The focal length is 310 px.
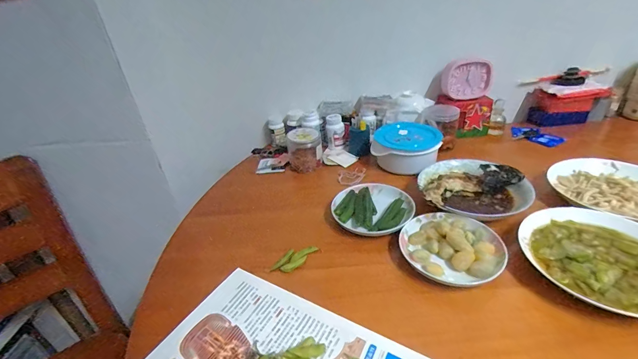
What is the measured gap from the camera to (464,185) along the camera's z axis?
0.629m

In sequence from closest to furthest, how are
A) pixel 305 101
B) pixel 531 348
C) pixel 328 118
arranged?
pixel 531 348
pixel 328 118
pixel 305 101

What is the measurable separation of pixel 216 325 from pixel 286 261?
0.141 meters

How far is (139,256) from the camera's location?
1.058m

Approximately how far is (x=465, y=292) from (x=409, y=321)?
9.6 centimetres

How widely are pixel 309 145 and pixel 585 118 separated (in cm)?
82.7

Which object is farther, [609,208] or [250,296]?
[609,208]

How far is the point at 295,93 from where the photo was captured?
1010mm

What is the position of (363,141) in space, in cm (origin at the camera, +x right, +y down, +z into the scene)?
(12.3, -10.4, 86.2)

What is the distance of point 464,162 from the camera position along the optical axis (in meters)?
0.690

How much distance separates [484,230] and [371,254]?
0.190 m

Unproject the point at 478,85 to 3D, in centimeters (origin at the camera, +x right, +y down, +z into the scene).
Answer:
(43.4, -25.7, 85.0)

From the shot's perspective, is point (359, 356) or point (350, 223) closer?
point (359, 356)

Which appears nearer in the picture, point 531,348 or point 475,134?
point 531,348

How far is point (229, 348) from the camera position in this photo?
1.336 feet

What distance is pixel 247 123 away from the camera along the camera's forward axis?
3.153 feet

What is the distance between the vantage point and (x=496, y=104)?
870mm

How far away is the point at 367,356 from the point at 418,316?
0.304ft

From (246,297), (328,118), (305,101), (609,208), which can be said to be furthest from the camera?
(305,101)

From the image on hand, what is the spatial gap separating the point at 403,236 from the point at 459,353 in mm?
191

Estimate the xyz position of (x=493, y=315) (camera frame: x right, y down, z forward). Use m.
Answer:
(0.229, 0.178, 0.410)

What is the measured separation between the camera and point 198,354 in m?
0.406

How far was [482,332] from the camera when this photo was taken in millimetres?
393
